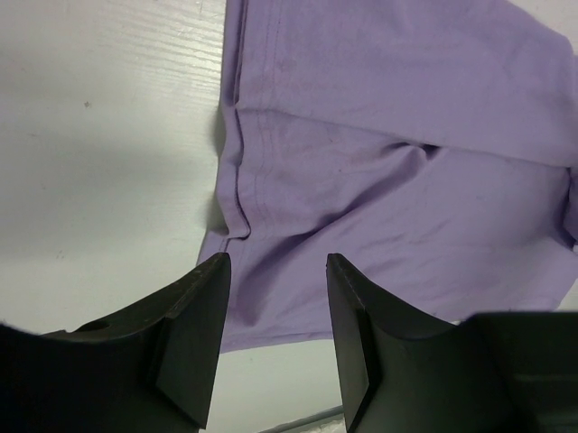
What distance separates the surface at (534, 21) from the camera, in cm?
27.6
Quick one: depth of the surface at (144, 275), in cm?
23.8
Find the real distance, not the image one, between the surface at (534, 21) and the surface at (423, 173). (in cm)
14.6
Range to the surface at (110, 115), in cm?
18.7
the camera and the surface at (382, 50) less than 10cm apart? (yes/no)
No.
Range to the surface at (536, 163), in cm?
37.6
